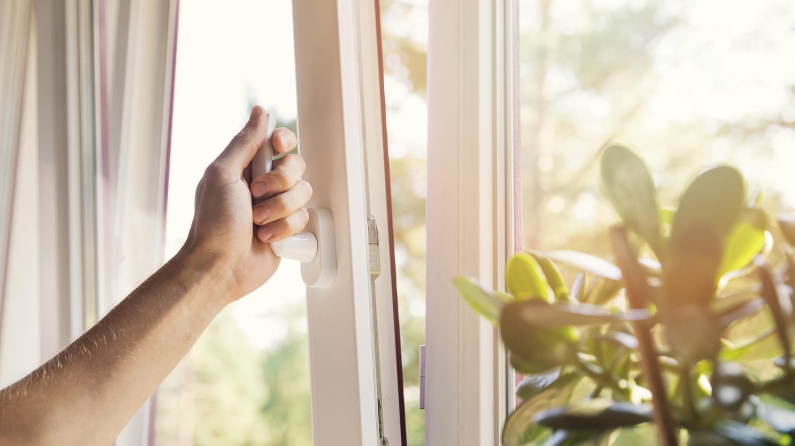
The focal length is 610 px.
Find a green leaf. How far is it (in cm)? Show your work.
Location: (576, 315)
Edges: (512, 310), (654, 315)
Apparent size = √((654 - 512)² + (315 - 310)²) = 142 px
Real size ≈ 4.9 cm
Depth = focal length · real size / apparent size = 610 · 4.9 / 142 = 21.0 cm
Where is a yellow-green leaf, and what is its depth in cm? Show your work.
Location: (631, 192)
Edges: (611, 145), (658, 252)
Apparent size = √((658 - 611)² + (252 - 145)²) = 117 px
Real size ≈ 4.4 cm
Depth = focal length · real size / apparent size = 610 · 4.4 / 117 = 22.9 cm
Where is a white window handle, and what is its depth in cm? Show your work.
Location: (313, 232)
Edges: (267, 113), (328, 286)
Apparent size = √((328 - 267)² + (286 - 113)²) = 183 px
Real size ≈ 13.4 cm
Depth = focal length · real size / apparent size = 610 · 13.4 / 183 = 44.7 cm
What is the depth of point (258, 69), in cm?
60.2
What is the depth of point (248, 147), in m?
0.46
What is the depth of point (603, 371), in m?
0.24
